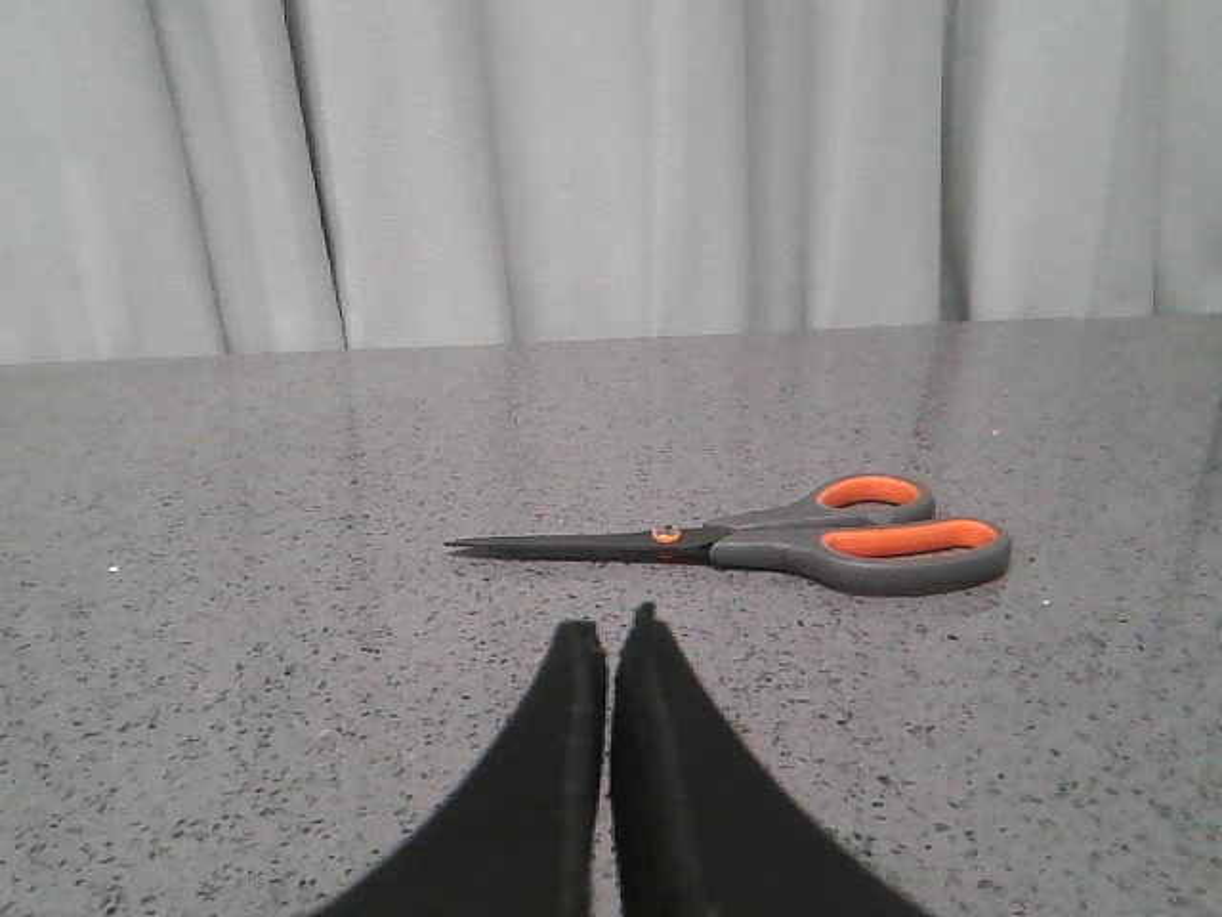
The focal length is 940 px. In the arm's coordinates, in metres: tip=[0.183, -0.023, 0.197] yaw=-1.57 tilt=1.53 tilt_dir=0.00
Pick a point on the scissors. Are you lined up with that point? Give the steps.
Scissors: at (863, 535)
Spot straight below the gripper: below the image
Gap right in the image ~ 0.094 m
Gap up in the image ~ 0.197 m
Image right, in the arm's axes = (cos(yaw), sin(yaw)) = (cos(-1.57), sin(-1.57)) = (0.001, -1.000)
Image up, in the arm's axes = (-sin(yaw), cos(yaw)) = (1.000, 0.001)
Move = gap right * image right + gap up * image up = 0.094 * (0.001, -1.000) + 0.197 * (1.000, 0.001) = (0.197, -0.094) m
Target = tip + move = (0.183, -0.023) + (0.197, -0.094) = (0.380, -0.117) m
Distance to move = sqrt(0.197**2 + (-0.094)**2) = 0.218 m
Lined up (within 0.02 m)? 0.218 >= 0.02, so no
